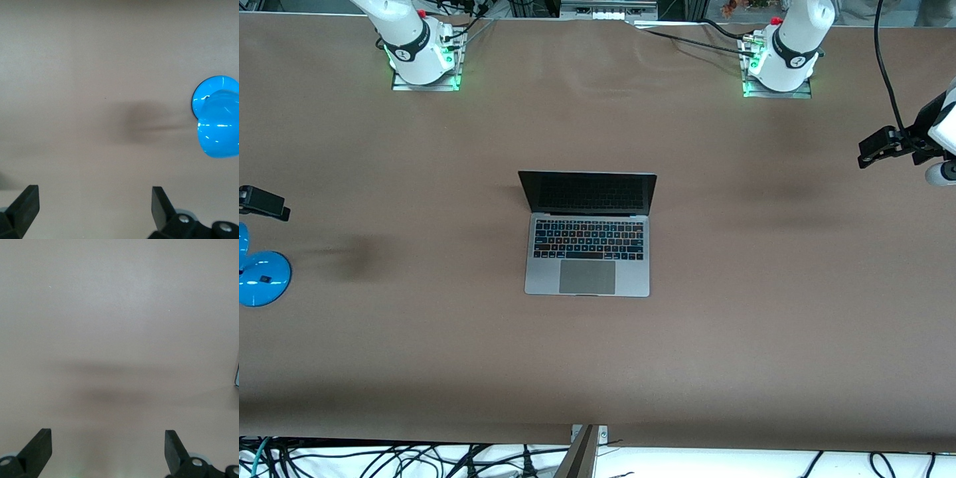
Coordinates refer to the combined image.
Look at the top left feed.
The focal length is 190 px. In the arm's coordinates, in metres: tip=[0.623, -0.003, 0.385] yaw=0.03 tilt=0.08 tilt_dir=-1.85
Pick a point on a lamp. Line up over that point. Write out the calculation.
Lamp: at (226, 122)
Where the gripper would land: (108, 115)
Offset right in the image: about 0.189 m
Offset up in the image: about 0.029 m, ignoring height (the point only appears below the landing spot because of the viewpoint)
Image right, in the arm's axes = (cos(yaw), sin(yaw)) = (cos(0.03), sin(0.03)) = (1.000, 0.030)
Image up, in the arm's axes = (-sin(yaw), cos(yaw)) = (-0.030, 1.000)
Move = offset right * image right + offset up * image up = 0.189 * (1.000, 0.030) + 0.029 * (-0.030, 1.000) = (0.188, 0.035) m
Target = tip + move = (0.623, -0.003) + (0.188, 0.035) = (0.811, 0.032) m
Distance to move = sqrt(0.188^2 + 0.035^2) = 0.191 m
Lined up to begin with (within 0.02 m)? 0.191 >= 0.02, so no
